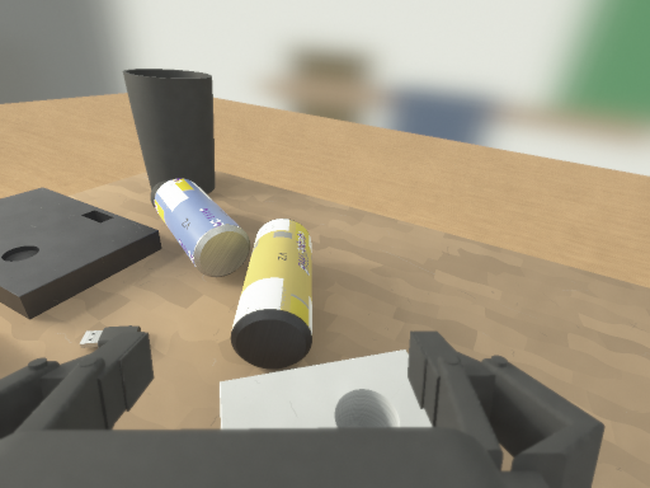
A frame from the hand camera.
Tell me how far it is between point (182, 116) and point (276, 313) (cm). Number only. 30.8
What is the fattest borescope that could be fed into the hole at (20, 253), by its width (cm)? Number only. 2.5
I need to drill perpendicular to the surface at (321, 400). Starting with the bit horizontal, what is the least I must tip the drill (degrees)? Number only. 90
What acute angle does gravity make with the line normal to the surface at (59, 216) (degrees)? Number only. 0
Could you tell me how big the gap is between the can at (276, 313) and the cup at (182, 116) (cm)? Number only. 18.1
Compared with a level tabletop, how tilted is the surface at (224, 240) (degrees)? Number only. 90
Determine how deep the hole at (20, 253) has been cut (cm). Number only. 0.5
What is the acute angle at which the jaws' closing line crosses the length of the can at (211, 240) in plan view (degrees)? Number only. 54
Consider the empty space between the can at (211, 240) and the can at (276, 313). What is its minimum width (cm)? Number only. 0.4
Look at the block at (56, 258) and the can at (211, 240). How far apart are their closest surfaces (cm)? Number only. 1.0
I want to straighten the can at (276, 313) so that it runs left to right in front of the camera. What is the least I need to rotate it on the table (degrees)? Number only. 88
